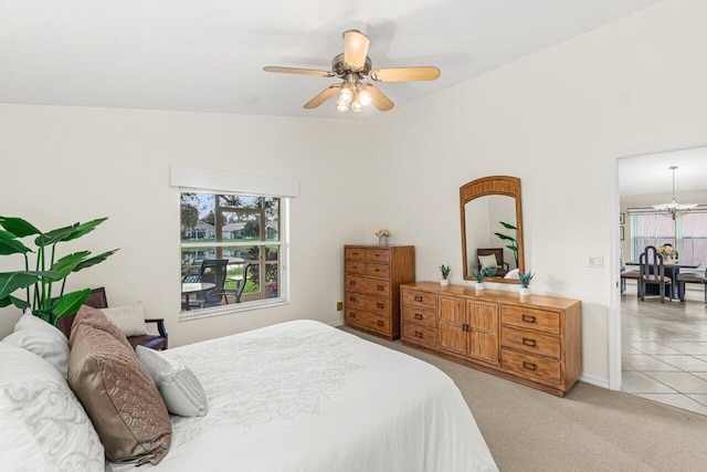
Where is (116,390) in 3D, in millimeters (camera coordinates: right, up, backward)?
(-802, -523, -1156)

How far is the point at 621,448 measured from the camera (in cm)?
218

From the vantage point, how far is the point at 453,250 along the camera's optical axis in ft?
13.8

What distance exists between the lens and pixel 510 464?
2.04m

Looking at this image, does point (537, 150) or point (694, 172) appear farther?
point (694, 172)

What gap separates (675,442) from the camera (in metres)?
2.22

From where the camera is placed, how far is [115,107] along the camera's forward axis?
3334mm

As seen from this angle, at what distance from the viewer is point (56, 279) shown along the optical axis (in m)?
2.09

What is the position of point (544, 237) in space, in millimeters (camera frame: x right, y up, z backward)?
(1905, -11, -3414)

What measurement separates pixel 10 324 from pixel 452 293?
13.3ft

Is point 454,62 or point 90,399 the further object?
point 454,62

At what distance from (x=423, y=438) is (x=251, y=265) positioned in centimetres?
333

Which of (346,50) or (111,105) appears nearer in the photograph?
(346,50)

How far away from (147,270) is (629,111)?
4692 millimetres

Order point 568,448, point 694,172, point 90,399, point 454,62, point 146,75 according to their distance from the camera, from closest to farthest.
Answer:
1. point 90,399
2. point 568,448
3. point 146,75
4. point 454,62
5. point 694,172

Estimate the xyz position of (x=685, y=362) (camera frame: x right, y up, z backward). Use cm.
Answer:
(341, -130, -351)

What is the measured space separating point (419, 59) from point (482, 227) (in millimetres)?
1906

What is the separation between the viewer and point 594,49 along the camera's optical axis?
3020 millimetres

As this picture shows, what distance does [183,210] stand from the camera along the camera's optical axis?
3875 mm

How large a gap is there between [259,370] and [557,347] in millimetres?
2434

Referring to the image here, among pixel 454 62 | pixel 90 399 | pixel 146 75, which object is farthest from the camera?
pixel 454 62

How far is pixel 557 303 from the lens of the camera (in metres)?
3.02

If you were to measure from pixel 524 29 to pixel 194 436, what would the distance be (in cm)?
362
